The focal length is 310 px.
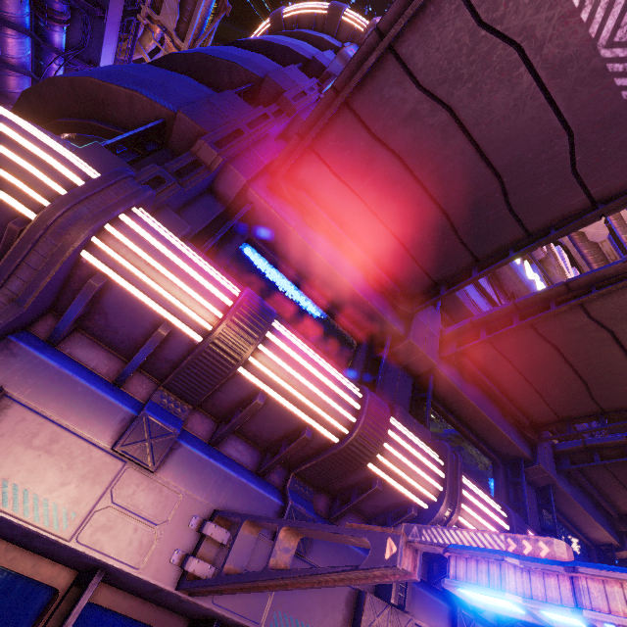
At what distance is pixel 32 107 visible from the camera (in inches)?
214

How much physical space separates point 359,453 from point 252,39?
10.9 meters

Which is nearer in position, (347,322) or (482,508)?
(482,508)

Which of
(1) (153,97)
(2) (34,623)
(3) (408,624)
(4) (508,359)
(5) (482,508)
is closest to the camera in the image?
(2) (34,623)

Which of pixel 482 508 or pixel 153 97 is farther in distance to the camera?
pixel 153 97

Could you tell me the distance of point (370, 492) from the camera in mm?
3699

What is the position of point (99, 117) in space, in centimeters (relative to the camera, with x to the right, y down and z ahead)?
(-344, -316, 504)

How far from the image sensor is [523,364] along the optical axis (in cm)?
690

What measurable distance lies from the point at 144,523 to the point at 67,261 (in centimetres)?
229

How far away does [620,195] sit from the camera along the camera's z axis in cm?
431

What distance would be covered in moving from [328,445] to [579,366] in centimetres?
612

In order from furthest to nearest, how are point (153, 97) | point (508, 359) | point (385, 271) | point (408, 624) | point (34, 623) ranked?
point (508, 359), point (385, 271), point (153, 97), point (408, 624), point (34, 623)

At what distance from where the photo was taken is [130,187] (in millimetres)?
2861

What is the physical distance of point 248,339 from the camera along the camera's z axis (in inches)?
117

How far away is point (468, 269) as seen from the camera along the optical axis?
19.0 ft

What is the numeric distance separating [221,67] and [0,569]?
8569mm

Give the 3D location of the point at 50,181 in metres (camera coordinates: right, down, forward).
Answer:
(-2.09, -1.05, 2.49)

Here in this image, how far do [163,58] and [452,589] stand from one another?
984 centimetres

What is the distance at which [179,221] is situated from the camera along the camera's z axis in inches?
154

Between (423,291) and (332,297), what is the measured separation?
75.1 inches

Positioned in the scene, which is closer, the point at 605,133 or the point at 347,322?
the point at 605,133

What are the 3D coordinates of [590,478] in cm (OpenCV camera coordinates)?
(772, 461, 875)

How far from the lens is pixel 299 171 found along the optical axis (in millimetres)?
5520
